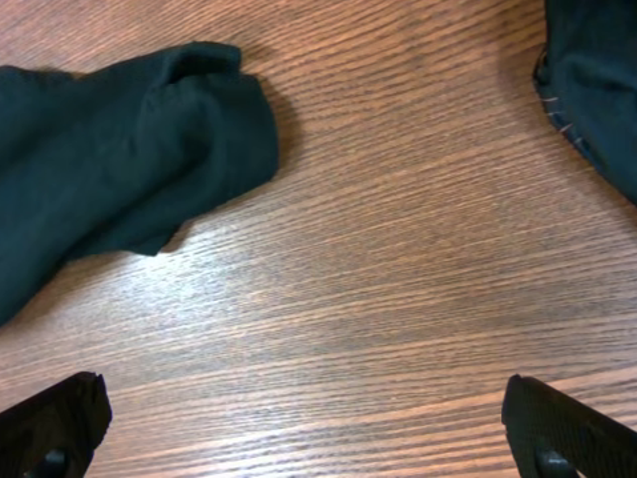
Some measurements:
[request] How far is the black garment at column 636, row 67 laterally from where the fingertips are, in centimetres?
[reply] right by 9.6
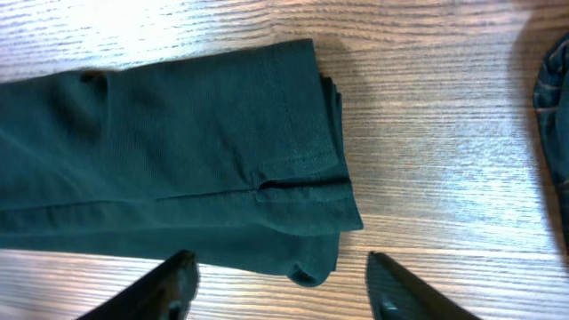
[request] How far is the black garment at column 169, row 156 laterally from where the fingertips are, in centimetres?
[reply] left by 6.1
